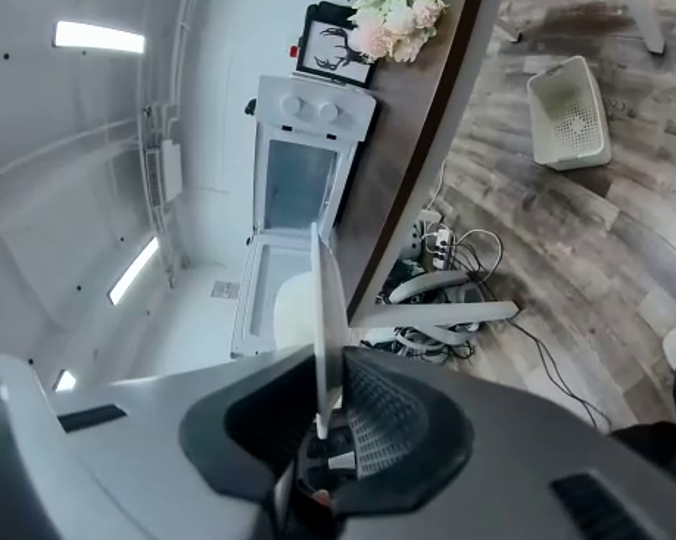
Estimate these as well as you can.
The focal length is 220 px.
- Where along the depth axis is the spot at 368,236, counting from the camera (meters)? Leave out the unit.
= 0.430
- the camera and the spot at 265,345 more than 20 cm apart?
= yes
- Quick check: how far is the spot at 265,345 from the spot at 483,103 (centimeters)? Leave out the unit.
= 152.1
